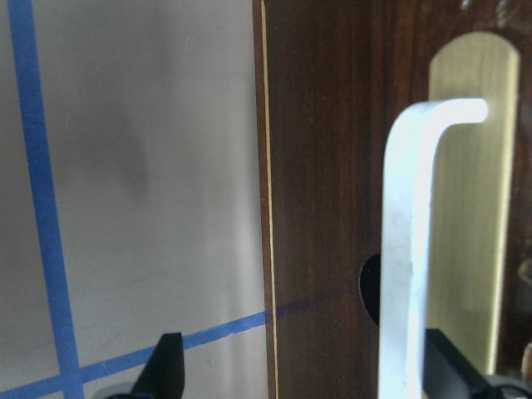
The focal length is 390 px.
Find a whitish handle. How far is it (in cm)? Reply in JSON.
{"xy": [418, 129], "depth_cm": 11.1}
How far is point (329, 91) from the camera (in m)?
0.194
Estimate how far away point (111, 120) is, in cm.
21.2
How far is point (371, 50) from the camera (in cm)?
16.5
